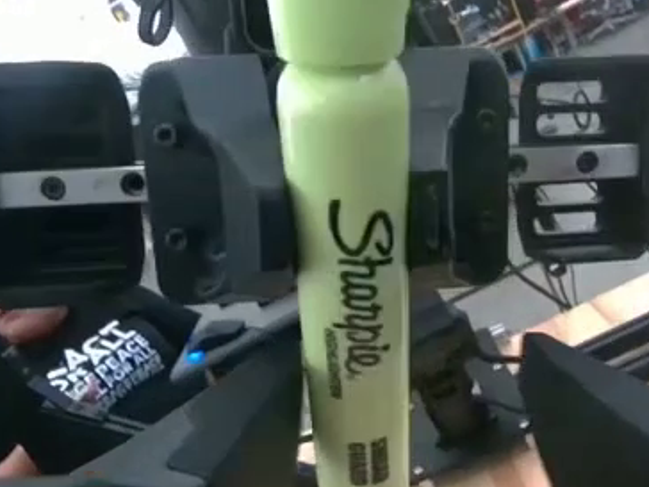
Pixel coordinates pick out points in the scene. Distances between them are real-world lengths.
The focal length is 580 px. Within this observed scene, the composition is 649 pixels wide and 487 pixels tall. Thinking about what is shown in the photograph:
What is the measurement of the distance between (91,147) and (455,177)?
0.096 meters

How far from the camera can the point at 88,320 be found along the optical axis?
1331 millimetres

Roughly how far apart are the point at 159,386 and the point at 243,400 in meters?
1.243

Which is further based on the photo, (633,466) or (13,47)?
(13,47)

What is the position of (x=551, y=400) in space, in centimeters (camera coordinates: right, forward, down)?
(3.6, 8.9, 2.5)

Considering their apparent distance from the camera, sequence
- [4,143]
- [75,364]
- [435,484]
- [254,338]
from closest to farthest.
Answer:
1. [4,143]
2. [435,484]
3. [254,338]
4. [75,364]

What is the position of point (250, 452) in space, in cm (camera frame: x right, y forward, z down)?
(-0.9, 7.2, 2.6)

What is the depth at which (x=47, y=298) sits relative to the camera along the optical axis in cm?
16.0

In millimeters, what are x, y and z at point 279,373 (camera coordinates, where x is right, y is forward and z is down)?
(-7, 87, 20)

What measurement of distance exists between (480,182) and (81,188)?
0.101 m

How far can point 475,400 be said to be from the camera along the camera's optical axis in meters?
0.540

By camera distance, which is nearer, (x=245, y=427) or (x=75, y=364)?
(x=245, y=427)

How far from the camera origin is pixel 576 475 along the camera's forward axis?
8.2cm

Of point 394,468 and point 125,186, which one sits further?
point 125,186

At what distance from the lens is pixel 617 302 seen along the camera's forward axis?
0.629 metres

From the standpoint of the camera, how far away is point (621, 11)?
3949mm

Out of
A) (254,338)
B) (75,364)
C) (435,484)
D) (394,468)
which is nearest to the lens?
(394,468)

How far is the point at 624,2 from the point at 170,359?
407.0cm

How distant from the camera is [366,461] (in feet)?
0.312

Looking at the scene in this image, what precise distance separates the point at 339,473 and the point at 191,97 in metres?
0.084

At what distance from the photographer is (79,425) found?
549mm

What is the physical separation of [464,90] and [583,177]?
0.167 feet

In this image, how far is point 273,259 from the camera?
0.264 feet
